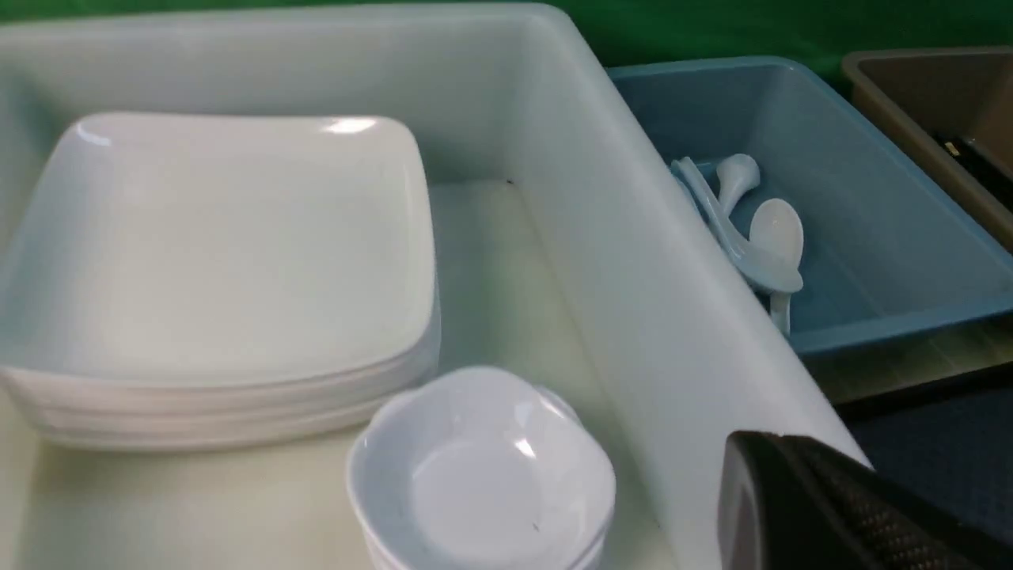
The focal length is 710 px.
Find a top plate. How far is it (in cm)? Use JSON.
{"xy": [219, 264], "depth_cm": 42.3}
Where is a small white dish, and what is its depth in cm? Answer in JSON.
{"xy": [483, 477], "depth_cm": 38.7}
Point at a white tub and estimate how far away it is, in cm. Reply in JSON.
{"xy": [599, 299], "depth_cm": 46.5}
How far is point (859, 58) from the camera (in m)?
0.648
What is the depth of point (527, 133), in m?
0.557
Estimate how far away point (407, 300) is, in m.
0.407
